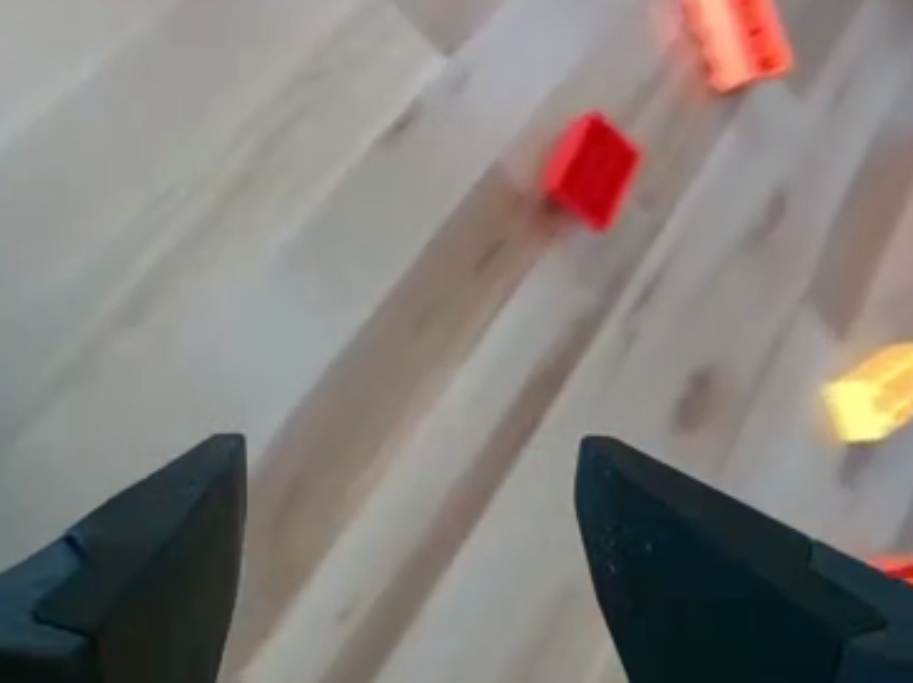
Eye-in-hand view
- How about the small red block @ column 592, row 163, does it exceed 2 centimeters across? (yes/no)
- Yes.
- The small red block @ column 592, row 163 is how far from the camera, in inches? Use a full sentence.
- The camera is separated from the small red block @ column 592, row 163 by 14.1 inches.
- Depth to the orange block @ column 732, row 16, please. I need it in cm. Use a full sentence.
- From where the picture was taken, the orange block @ column 732, row 16 is about 41.8 centimeters away.
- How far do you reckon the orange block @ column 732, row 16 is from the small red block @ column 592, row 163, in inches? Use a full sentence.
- Measured point to point, the orange block @ column 732, row 16 and the small red block @ column 592, row 163 are 5.6 inches apart.
